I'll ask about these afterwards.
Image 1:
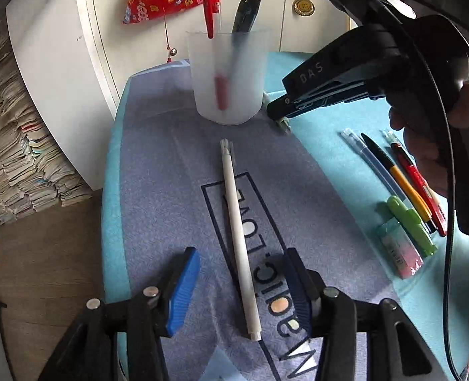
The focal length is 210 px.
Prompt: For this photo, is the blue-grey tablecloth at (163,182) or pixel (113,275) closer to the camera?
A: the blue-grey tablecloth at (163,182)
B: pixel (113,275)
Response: B

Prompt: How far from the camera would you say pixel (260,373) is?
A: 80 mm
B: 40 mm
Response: A

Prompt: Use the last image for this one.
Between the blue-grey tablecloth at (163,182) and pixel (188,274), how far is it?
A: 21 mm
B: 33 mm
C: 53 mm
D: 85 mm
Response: D

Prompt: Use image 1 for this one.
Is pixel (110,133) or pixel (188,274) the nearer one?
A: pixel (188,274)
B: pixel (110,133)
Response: A

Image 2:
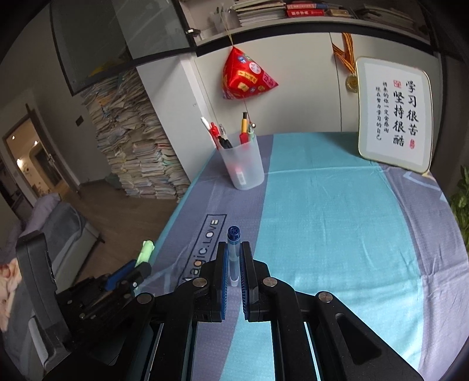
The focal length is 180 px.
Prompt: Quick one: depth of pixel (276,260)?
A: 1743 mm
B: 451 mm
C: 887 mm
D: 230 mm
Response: D

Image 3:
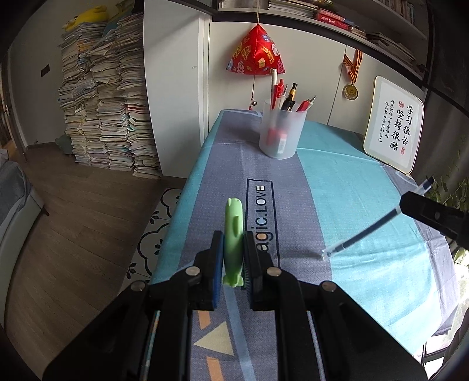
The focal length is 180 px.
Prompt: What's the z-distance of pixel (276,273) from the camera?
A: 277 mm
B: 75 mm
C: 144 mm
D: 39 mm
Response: B

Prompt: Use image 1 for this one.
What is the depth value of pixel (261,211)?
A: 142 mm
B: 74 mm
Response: A

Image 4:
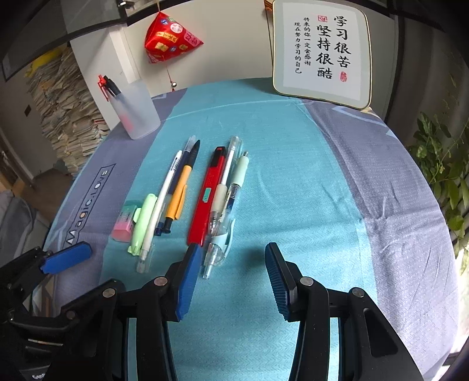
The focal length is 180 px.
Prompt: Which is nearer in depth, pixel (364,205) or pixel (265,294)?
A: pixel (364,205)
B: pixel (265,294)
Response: B

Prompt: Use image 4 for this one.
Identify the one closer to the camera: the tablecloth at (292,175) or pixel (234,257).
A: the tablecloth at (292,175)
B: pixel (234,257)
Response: B

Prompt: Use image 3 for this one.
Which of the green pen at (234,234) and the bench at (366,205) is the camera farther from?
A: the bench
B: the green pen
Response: A

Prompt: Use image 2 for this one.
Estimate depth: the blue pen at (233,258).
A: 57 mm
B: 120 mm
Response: B

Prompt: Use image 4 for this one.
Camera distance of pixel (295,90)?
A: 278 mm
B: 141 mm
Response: A

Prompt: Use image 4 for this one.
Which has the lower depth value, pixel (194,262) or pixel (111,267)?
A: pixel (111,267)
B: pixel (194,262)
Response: B

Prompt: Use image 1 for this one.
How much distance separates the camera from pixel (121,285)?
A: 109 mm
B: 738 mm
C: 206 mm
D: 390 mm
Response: A

